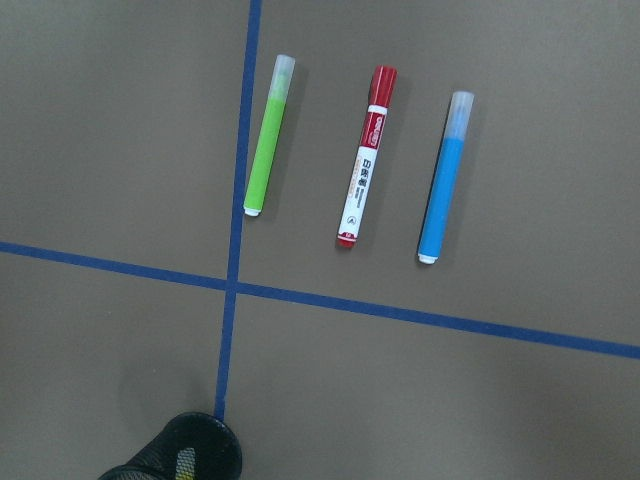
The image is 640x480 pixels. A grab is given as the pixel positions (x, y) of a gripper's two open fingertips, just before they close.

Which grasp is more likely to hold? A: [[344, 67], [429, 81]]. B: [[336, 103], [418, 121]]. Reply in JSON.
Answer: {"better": "B", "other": "off_balance"}

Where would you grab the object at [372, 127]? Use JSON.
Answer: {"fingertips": [[343, 154], [390, 165]]}

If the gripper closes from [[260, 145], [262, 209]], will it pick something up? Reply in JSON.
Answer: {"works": false, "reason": "too_narrow"}

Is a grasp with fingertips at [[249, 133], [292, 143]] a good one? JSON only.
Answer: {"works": true}

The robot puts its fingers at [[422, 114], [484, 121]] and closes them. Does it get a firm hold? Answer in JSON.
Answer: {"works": false, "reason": "misses"}

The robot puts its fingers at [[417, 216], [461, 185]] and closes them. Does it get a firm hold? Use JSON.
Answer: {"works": false, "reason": "slips"}

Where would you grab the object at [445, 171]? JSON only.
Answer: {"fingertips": [[413, 196], [465, 206]]}

